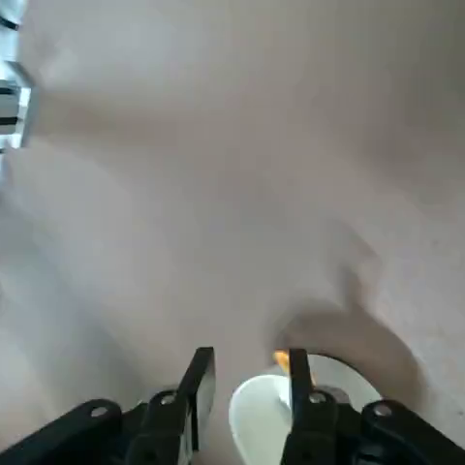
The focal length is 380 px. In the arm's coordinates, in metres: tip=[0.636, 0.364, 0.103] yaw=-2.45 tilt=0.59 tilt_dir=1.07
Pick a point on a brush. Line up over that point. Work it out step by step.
Brush: at (280, 360)
Spot straight below the gripper: (345, 275)
Gap right in the image: about -0.030 m
Gap up in the image: about -0.057 m
Image right, in the arm's axes = (cos(yaw), sin(yaw)) = (cos(-2.45), sin(-2.45)) = (-0.770, -0.638)
Image up, in the arm's axes = (-sin(yaw), cos(yaw)) = (0.638, -0.770)
Move = gap right * image right + gap up * image up = -0.030 * (-0.770, -0.638) + (-0.057) * (0.638, -0.770) = (-0.013, 0.063) m
New position = tip + move = (0.636, 0.364) + (-0.013, 0.063) = (0.623, 0.427) m
Length of the move = sqrt((-0.013)^2 + 0.063^2) = 0.064 m
Lined up before the move (within 0.02 m)? 0.064 >= 0.02, so no
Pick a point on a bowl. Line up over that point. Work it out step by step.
Bowl: at (258, 413)
Spot straight below the gripper: (345, 275)
Gap right in the image: about -0.052 m
Gap up in the image: about -0.115 m
Image right, in the arm's axes = (cos(yaw), sin(yaw)) = (cos(-2.45), sin(-2.45)) = (-0.770, -0.638)
Image up, in the arm's axes = (-sin(yaw), cos(yaw)) = (0.638, -0.770)
Move = gap right * image right + gap up * image up = -0.052 * (-0.770, -0.638) + (-0.115) * (0.638, -0.770) = (-0.033, 0.122) m
New position = tip + move = (0.636, 0.364) + (-0.033, 0.122) = (0.603, 0.486) m
Length of the move = sqrt((-0.033)^2 + 0.122^2) = 0.126 m
Lined up before the move (within 0.02 m)? 0.126 >= 0.02, so no
